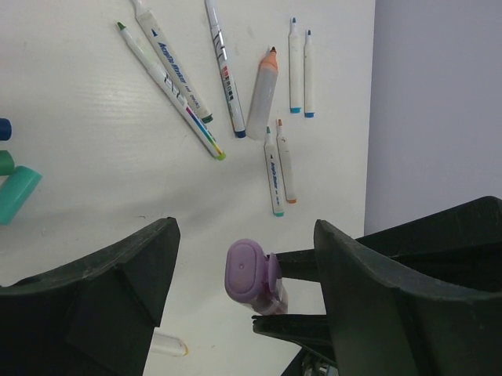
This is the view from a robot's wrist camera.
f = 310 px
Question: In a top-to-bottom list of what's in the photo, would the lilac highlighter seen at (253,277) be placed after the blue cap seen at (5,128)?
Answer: yes

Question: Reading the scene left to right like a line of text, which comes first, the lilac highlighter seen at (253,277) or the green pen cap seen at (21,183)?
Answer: the green pen cap

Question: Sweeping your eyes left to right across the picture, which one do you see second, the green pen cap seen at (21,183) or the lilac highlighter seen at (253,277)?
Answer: the lilac highlighter

